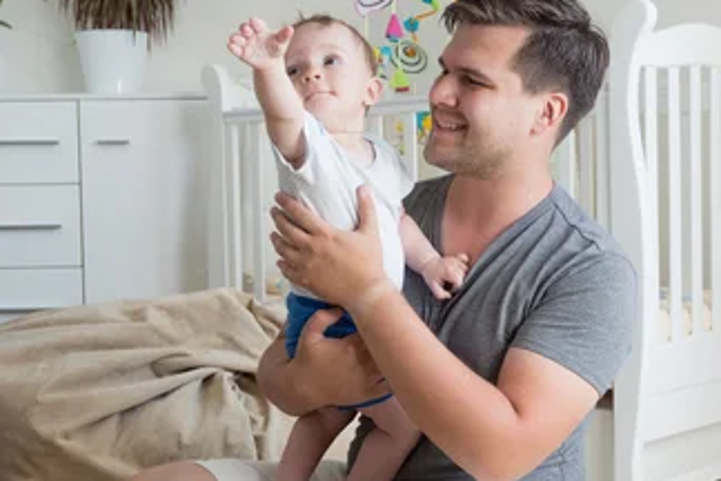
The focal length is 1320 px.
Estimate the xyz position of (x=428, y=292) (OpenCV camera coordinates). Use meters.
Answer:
(0.08, 0.06, 1.51)

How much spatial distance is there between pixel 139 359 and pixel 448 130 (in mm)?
980

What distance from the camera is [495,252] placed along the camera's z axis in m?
1.47

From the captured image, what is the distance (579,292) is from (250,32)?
45 cm

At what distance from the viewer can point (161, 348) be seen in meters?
2.25

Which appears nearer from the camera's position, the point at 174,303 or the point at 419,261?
the point at 419,261

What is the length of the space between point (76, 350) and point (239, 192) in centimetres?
111

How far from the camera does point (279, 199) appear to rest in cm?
134

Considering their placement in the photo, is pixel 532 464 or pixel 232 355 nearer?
pixel 532 464

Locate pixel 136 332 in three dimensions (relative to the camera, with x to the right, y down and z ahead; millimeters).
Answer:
(-384, 159, 2272)

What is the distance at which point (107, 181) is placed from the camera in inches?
137

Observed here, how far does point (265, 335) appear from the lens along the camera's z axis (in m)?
2.36

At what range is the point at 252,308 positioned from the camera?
8.04 feet

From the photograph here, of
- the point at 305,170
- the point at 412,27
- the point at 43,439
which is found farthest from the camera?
the point at 412,27

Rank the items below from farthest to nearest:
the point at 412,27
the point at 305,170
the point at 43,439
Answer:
the point at 412,27 > the point at 43,439 > the point at 305,170

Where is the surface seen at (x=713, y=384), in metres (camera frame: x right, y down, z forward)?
(0.70, 0.28, 2.58)

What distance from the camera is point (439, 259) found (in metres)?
1.46

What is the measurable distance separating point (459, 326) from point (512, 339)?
0.08m

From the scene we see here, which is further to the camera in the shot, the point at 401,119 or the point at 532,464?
the point at 401,119

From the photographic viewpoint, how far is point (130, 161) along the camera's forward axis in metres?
3.50

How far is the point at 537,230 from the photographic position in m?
1.46

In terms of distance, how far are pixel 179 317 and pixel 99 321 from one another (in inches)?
5.5

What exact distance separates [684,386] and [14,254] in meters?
1.82
